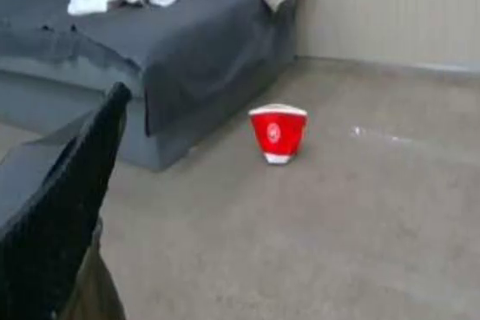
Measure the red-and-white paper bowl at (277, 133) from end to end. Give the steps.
Physical size: about 12.4 cm
Edges: (258, 140), (305, 124)
Size in the image = sqrt((305 - 258)^2 + (140 - 124)^2) = 50 px
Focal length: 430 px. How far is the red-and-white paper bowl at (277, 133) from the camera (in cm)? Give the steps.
Distance = focal length * physical size / size in the image = 430 * 12.4 / 50 = 106.6 cm
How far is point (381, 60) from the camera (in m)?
1.51
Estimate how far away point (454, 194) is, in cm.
89.8
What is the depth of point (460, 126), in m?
1.11
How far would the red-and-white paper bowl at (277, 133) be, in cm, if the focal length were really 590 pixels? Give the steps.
Distance = focal length * physical size / size in the image = 590 * 12.4 / 50 = 146.3 cm
